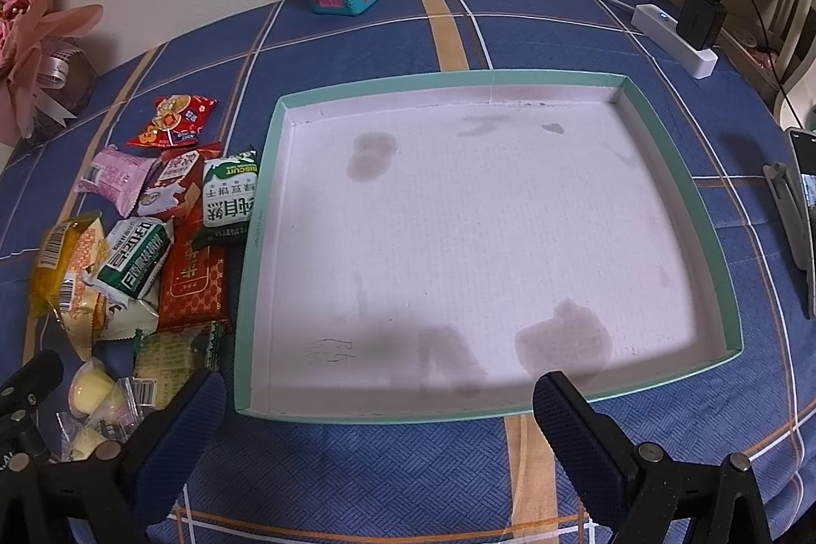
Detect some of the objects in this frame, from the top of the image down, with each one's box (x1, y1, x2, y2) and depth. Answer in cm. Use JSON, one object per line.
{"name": "white cardboard tray", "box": [235, 70, 742, 422], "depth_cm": 22.2}
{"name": "red snack packet", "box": [126, 94, 217, 148], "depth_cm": 28.4}
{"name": "red snack packet", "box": [137, 141, 222, 221], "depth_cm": 24.4}
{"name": "pink snack packet", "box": [74, 146, 158, 218], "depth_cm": 27.3}
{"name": "green snack packet", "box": [192, 151, 258, 250], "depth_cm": 23.8}
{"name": "red snack packet", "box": [157, 206, 228, 332], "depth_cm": 22.5}
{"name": "green snack packet", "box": [86, 217, 173, 306], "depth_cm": 21.0}
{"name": "yellow snack packet", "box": [57, 219, 107, 361], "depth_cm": 20.6}
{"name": "green snack packet", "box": [132, 322, 225, 409], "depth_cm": 19.5}

